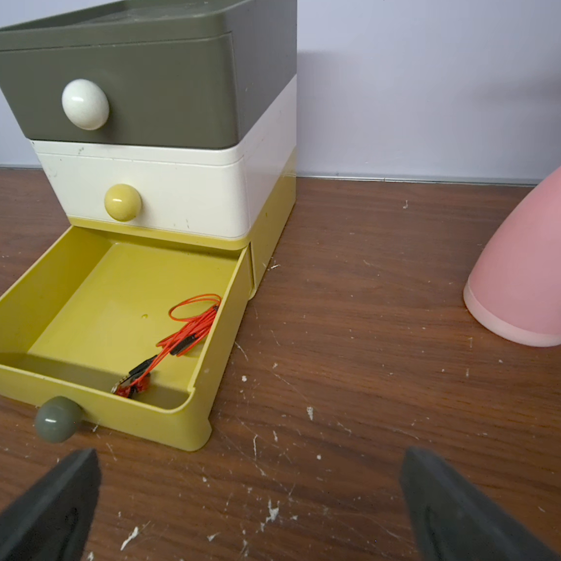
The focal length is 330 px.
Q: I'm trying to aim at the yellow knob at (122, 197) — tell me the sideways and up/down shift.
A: Left by 97 millimeters; up by 26 millimeters
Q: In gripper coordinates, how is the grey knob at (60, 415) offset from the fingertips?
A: Left by 124 millimeters; down by 91 millimeters; forward by 101 millimeters
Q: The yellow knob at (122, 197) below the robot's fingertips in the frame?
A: No
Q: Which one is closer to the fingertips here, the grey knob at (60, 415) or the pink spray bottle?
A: The grey knob
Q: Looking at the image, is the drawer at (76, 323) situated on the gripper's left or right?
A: Left
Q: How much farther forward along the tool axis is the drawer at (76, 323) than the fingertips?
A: Approx. 214 millimeters
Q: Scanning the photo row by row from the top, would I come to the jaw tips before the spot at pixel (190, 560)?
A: Yes
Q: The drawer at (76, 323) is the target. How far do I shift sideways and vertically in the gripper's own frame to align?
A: Left by 165 millimeters; down by 95 millimeters
